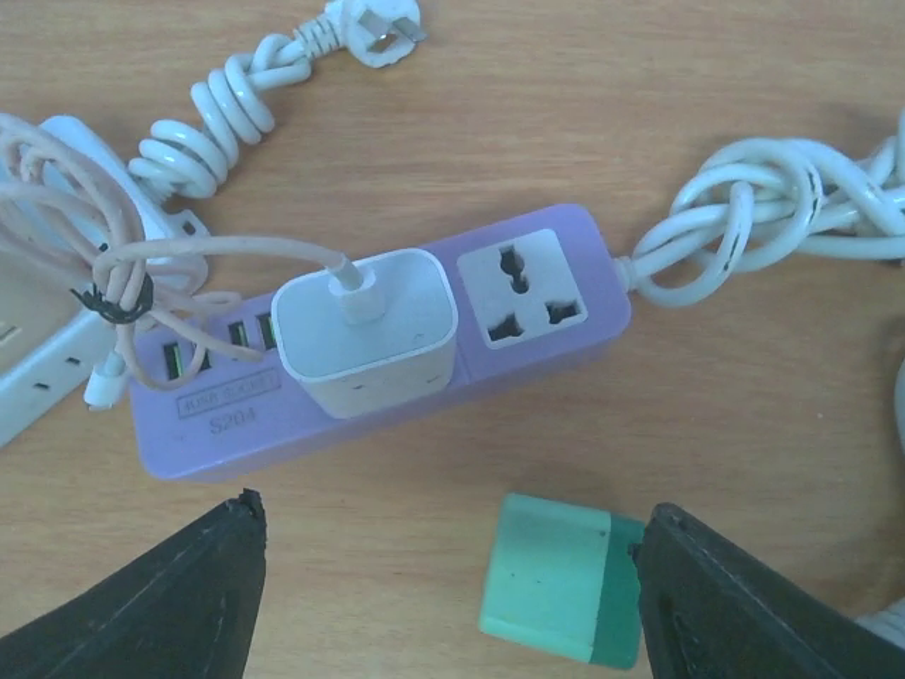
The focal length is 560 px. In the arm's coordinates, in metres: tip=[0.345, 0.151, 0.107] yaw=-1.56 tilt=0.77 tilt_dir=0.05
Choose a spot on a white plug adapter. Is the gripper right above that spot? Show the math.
White plug adapter: pixel (359, 364)
Going straight down, the gripper lands at: (464, 525)
Offset right in the picture: about -0.022 m
Offset up in the picture: about 0.036 m
Picture right, in the arm's axes = (cos(yaw), sin(yaw)) = (cos(-1.56), sin(-1.56)) = (0.011, -1.000)
Picture up, in the arm's axes = (-sin(yaw), cos(yaw)) = (1.000, 0.011)
Move = offset right * picture right + offset up * picture up = -0.022 * (0.011, -1.000) + 0.036 * (1.000, 0.011) = (0.036, 0.022) m
Goal = tip + move = (0.345, 0.151) + (0.036, 0.022) = (0.381, 0.173) m
Distance to move = sqrt(0.036^2 + 0.022^2) = 0.042 m
Lined up (within 0.02 m)? 0.042 >= 0.02, so no
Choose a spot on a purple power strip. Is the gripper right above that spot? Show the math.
Purple power strip: pixel (243, 418)
Going straight down, the gripper lands at: (464, 525)
Offset right in the picture: about -0.066 m
Offset up in the picture: about 0.031 m
Picture right, in the arm's axes = (cos(yaw), sin(yaw)) = (cos(-1.56), sin(-1.56)) = (0.011, -1.000)
Picture up, in the arm's axes = (-sin(yaw), cos(yaw)) = (1.000, 0.011)
Move = offset right * picture right + offset up * picture up = -0.066 * (0.011, -1.000) + 0.031 * (1.000, 0.011) = (0.030, 0.066) m
Goal = tip + move = (0.345, 0.151) + (0.030, 0.066) = (0.375, 0.217) m
Distance to move = sqrt(0.030^2 + 0.066^2) = 0.072 m
Lined up (within 0.02 m)? 0.072 >= 0.02, so no
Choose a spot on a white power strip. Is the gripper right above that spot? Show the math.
White power strip: pixel (58, 364)
Going straight down, the gripper lands at: (464, 525)
Offset right in the picture: about -0.133 m
Offset up in the picture: about 0.050 m
Picture right, in the arm's axes = (cos(yaw), sin(yaw)) = (cos(-1.56), sin(-1.56)) = (0.011, -1.000)
Picture up, in the arm's axes = (-sin(yaw), cos(yaw)) = (1.000, 0.011)
Move = offset right * picture right + offset up * picture up = -0.133 * (0.011, -1.000) + 0.050 * (1.000, 0.011) = (0.049, 0.134) m
Goal = tip + move = (0.345, 0.151) + (0.049, 0.134) = (0.394, 0.285) m
Distance to move = sqrt(0.049^2 + 0.134^2) = 0.143 m
Lined up (within 0.02 m)? 0.143 >= 0.02, so no
